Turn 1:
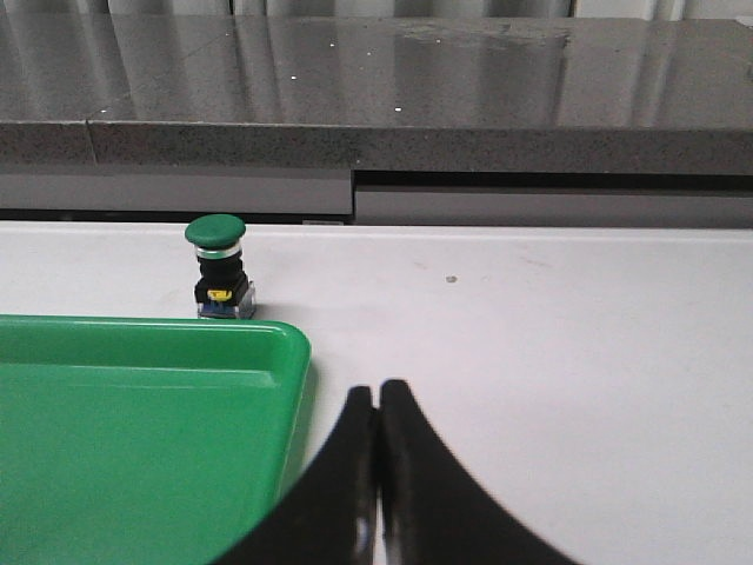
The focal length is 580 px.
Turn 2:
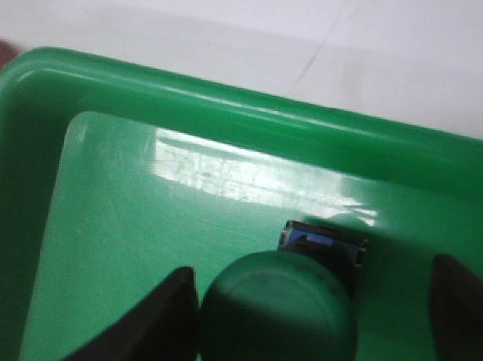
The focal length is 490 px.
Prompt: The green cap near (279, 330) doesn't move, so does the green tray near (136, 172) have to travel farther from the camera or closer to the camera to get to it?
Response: closer

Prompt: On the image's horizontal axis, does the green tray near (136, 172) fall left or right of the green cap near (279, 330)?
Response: left

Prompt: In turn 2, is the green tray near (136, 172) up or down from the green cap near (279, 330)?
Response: up

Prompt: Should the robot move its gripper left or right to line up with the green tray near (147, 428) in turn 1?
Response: left

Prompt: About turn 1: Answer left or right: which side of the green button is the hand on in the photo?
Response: right

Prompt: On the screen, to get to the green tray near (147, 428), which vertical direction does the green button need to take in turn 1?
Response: down

